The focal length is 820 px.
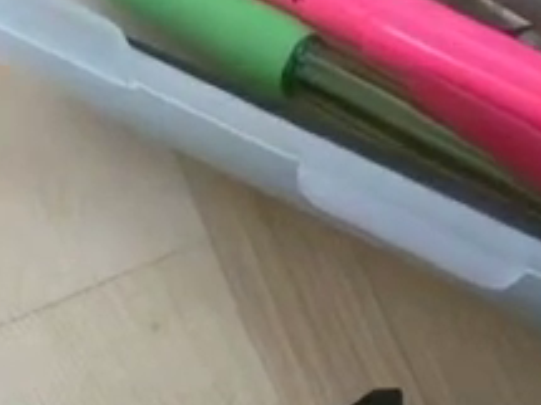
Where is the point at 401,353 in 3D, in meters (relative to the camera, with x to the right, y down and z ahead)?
(0.018, 0.020, 0.109)

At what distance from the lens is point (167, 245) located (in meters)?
0.121

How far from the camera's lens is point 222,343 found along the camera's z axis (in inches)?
4.48

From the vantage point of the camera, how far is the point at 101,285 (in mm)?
120

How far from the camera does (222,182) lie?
124 millimetres

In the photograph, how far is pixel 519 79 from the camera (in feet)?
0.288

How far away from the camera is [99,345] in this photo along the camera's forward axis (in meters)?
0.117

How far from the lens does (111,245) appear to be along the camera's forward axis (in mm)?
122

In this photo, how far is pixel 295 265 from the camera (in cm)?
11.7

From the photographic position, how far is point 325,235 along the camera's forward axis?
119 millimetres
